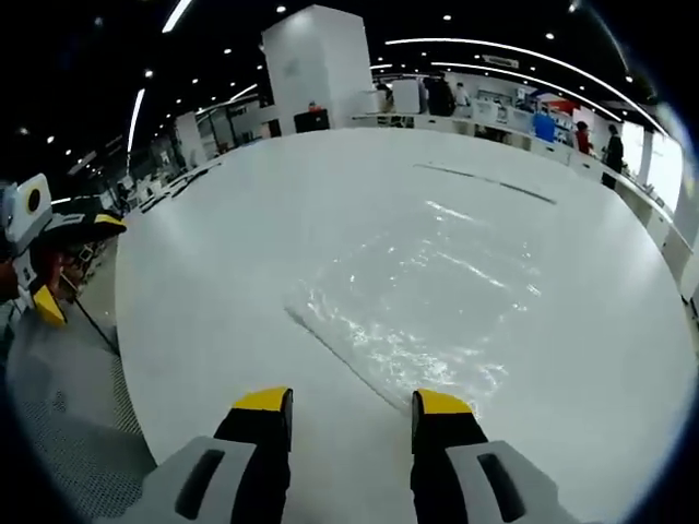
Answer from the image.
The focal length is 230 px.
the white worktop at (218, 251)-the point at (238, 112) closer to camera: The white worktop at (218, 251)
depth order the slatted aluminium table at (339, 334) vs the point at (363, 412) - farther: No slatted aluminium table in this image
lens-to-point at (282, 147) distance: 0.86 metres
